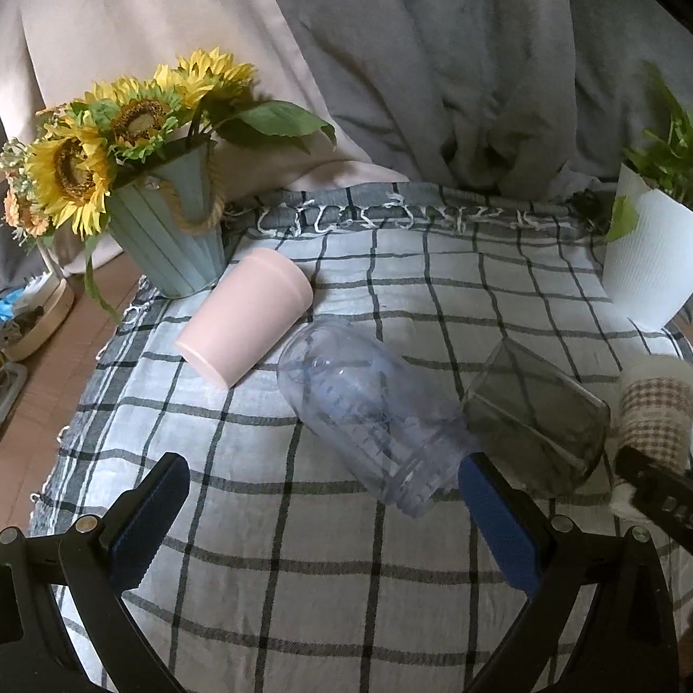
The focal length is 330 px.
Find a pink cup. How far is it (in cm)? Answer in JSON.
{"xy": [263, 294], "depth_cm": 24.2}
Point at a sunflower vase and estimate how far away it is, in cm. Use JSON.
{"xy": [160, 212], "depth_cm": 26.0}
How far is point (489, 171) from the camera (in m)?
0.341
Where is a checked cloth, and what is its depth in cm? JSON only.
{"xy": [281, 581], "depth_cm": 16.3}
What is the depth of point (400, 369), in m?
0.175
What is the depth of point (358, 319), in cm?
29.0
